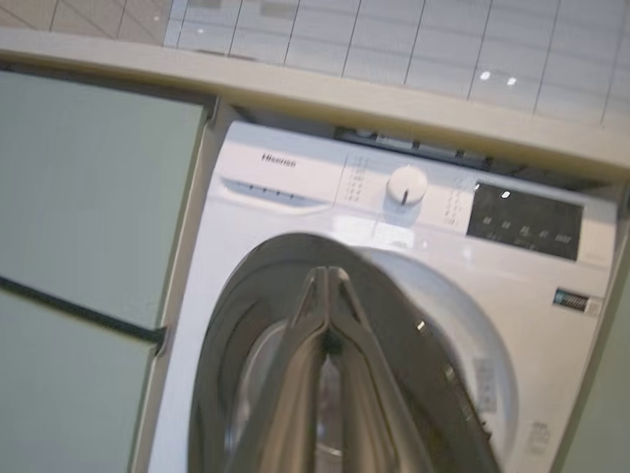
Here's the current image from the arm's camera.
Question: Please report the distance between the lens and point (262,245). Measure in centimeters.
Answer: 47.0 centimeters.

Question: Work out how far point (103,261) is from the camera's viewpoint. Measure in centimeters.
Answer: The camera is 53.8 centimeters from point (103,261).

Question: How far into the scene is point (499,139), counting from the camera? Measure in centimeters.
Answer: 39.9 centimeters from the camera.

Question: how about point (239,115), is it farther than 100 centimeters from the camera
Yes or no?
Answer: no

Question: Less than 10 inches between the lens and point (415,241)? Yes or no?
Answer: no

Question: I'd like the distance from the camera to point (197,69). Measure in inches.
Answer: Its depth is about 17.4 inches.

